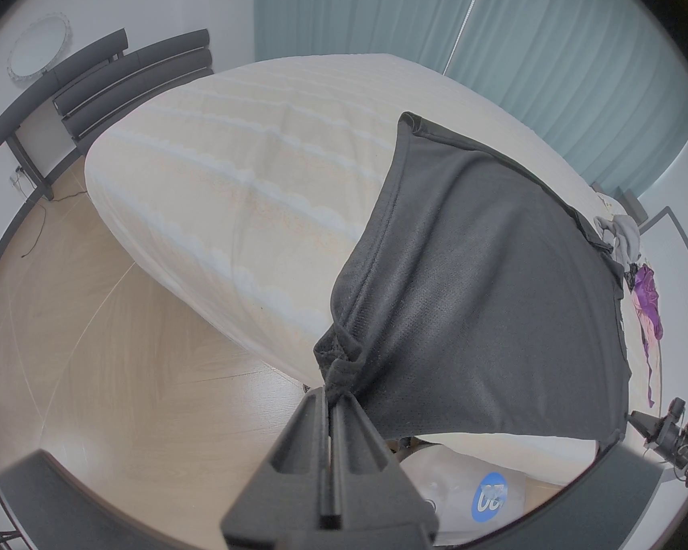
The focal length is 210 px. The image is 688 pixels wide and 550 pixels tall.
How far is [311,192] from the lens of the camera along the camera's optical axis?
172mm

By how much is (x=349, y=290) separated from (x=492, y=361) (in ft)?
0.38

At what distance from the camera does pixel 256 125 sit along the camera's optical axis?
20.9 centimetres

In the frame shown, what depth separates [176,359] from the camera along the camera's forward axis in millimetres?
423

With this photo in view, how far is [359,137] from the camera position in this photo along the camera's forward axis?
23.1cm

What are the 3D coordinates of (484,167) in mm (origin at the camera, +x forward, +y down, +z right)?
(245, -152, 197)

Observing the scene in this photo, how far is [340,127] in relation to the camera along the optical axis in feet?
0.77

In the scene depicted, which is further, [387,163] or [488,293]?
[387,163]

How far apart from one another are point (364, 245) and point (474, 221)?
4.86 inches

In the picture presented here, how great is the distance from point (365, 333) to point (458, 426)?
3.85 inches

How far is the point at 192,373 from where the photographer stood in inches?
16.59

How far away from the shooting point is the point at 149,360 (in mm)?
400

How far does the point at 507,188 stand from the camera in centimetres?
22.4

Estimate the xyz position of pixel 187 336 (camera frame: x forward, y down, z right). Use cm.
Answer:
(45.9, 16.2, -42.2)

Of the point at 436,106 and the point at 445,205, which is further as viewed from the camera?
the point at 436,106

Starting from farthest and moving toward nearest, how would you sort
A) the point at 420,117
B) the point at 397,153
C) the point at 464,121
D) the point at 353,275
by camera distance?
the point at 464,121 → the point at 420,117 → the point at 397,153 → the point at 353,275

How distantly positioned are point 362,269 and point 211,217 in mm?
127

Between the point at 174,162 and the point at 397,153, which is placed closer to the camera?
the point at 174,162

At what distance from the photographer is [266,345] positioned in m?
0.17

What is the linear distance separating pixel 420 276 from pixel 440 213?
0.08 metres

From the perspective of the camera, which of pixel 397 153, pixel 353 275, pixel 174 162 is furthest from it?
pixel 397 153

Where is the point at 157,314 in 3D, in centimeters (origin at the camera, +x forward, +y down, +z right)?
(46.1, 10.9, -53.7)

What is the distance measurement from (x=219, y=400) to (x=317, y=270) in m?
0.50
